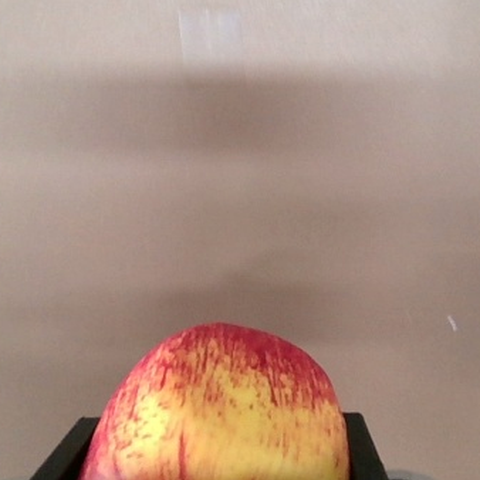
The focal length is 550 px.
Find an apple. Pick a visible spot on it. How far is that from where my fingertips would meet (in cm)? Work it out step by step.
Where the fingertips would meet: pixel (221, 438), depth ~ 16.4 cm
Apple: pixel (217, 459), depth ~ 10.7 cm
Forward = object depth - fingertip depth = 10.7 - 16.4 = -5.7 cm
Right of the fingertips ~ 0.3 cm
Down from the fingertips ~ -1.7 cm
Distance = sqrt(forward**2 + right**2 + down**2) = sqrt((-5.7)**2 + 0.3**2 + (-1.7)**2) = 6.0 cm
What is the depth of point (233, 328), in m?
0.15
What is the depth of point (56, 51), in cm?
21.0
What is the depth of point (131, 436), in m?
0.11
